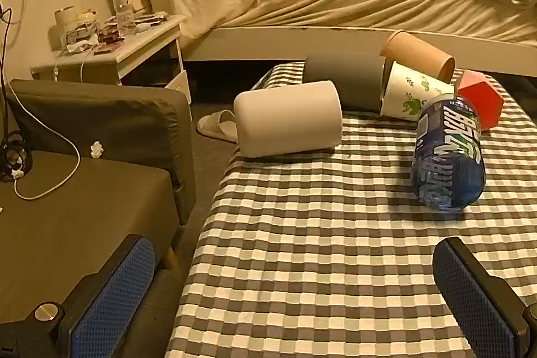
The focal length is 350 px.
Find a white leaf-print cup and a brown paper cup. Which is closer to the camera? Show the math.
White leaf-print cup: pixel (410, 92), depth: about 38.0 cm
Brown paper cup: pixel (418, 54), depth: about 43.1 cm
Compare the depths: 38.0 < 43.1
Answer: white leaf-print cup
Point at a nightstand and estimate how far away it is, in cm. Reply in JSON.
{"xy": [114, 48], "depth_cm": 88.8}
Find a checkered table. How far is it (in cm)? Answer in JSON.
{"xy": [334, 319], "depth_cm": 20.6}
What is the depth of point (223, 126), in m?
1.364
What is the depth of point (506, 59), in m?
1.197
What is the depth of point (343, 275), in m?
0.237
